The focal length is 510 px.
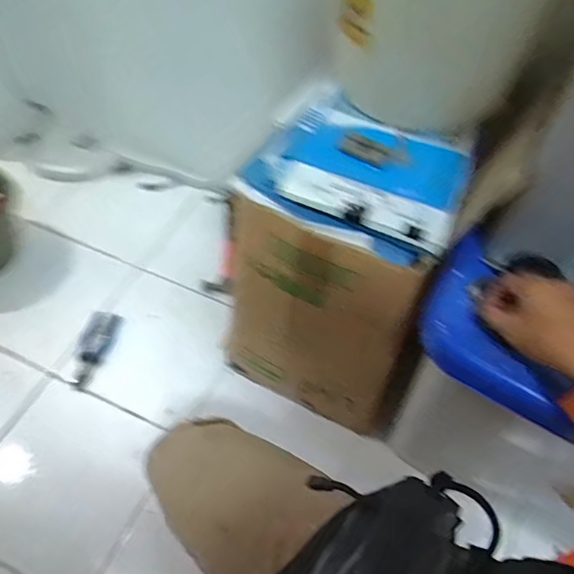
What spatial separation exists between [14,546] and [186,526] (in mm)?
393

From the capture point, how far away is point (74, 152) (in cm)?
137.6

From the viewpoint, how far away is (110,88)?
1317 millimetres

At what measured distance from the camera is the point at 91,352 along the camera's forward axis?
40.39 inches

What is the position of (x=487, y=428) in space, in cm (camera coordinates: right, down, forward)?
(33.2, 23.4, 84.7)

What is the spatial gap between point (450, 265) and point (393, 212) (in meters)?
0.093

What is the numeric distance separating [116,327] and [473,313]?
751 millimetres

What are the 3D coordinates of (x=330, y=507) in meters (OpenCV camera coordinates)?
(0.050, 0.253, 0.584)

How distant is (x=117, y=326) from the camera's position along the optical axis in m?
1.069

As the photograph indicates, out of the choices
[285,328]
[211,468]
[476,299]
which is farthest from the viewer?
[285,328]

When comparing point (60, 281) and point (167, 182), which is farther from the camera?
point (167, 182)

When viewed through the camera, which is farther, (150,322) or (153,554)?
(150,322)

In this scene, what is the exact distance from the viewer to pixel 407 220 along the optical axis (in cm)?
61.0

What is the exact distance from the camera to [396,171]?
2.121ft

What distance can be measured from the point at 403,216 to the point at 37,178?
3.659ft

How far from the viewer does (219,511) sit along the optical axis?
2.057 feet

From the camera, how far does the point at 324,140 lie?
66.9 cm

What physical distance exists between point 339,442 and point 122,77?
3.351 feet

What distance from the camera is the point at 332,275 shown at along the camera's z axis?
0.665m

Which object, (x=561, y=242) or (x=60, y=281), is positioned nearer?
(x=561, y=242)

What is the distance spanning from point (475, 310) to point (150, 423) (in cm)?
64.4

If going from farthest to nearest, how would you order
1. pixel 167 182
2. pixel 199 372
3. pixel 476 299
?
pixel 167 182, pixel 199 372, pixel 476 299

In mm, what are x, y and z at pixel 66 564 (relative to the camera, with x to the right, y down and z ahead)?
(-354, 446, 820)
